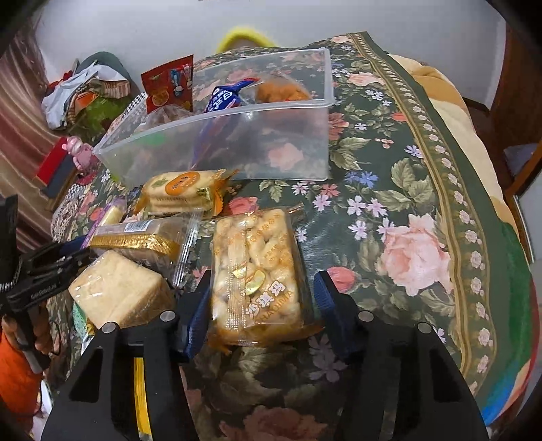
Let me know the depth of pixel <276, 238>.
10.5 cm
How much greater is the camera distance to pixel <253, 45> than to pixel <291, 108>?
84.5 cm
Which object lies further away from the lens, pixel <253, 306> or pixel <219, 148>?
pixel <219, 148>
